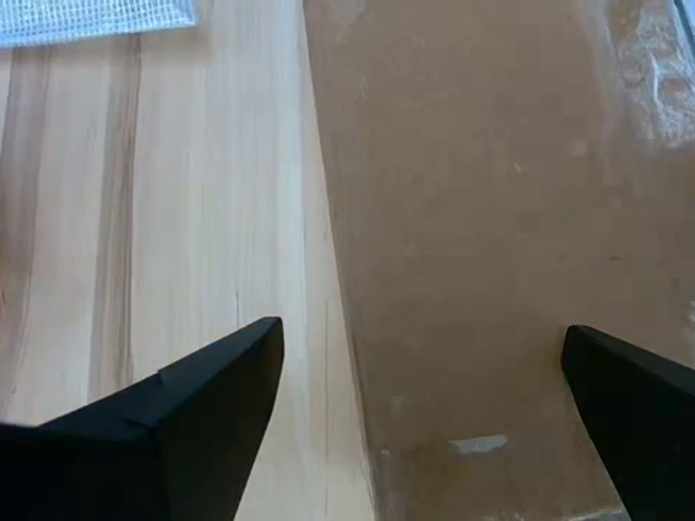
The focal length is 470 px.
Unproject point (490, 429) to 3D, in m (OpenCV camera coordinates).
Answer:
(0.032, 0.038, 0.102)

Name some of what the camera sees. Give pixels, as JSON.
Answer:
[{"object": "bag", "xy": [47, 19]}]

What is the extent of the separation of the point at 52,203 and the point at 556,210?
20.3 centimetres

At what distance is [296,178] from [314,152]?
15 mm

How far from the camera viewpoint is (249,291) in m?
0.20

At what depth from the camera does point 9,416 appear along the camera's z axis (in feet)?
0.62

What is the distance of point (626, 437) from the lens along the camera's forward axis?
8.0cm

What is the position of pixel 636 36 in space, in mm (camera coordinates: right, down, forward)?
(80, -62, 124)

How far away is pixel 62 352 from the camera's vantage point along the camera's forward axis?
0.20 metres

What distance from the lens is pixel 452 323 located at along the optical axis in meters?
0.11

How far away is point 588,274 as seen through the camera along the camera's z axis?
0.11 meters

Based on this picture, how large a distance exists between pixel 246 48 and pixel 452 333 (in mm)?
184

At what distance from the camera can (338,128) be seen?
0.12 metres

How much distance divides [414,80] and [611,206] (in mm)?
59

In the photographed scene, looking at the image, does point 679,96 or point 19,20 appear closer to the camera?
point 679,96

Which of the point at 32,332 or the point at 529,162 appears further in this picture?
the point at 32,332

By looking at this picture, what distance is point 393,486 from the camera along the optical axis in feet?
0.33
